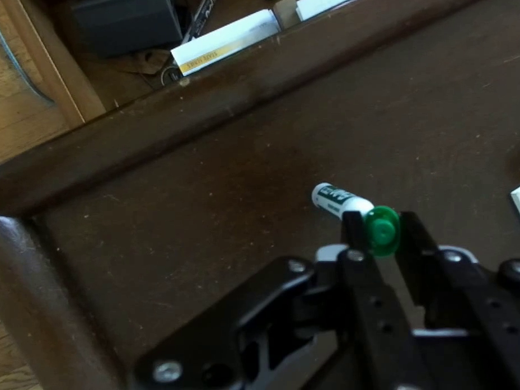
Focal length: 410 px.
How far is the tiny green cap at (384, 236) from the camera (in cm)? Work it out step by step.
Actual size ≈ 2.0 cm
Edge pixels: (379, 205), (388, 254)
Size in pixels = √((388 − 379)² + (254 − 205)²) = 50 px
Depth = focal length × actual size ÷ size in pixels = 410 × 2.0 ÷ 50 = 16.4 cm
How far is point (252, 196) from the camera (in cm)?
28.4
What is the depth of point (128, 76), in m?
0.367
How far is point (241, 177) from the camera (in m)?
0.283
